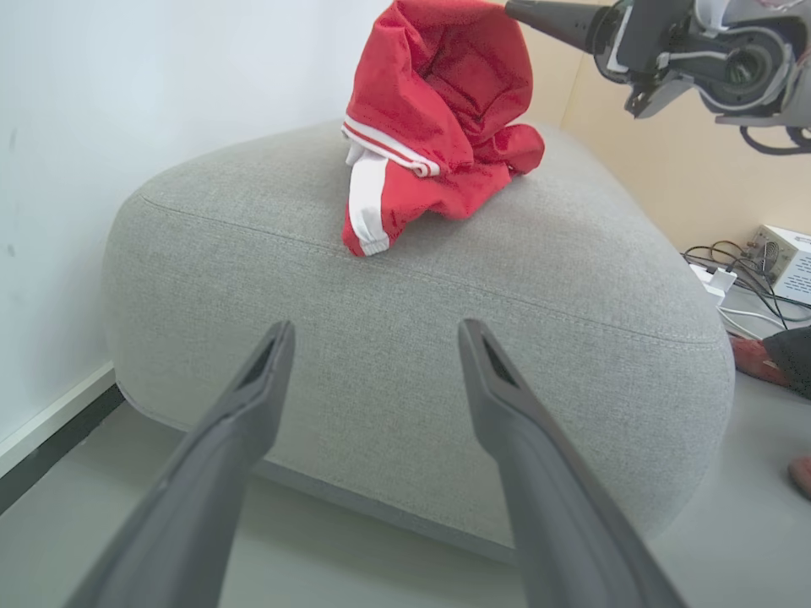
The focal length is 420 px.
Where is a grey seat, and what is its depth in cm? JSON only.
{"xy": [574, 279], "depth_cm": 31.3}
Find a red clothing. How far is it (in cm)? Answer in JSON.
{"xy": [439, 111], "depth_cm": 32.3}
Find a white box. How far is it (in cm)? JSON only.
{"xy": [810, 265], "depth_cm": 116.7}
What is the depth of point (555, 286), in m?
0.309
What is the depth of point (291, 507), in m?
0.446
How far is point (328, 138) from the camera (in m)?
0.484
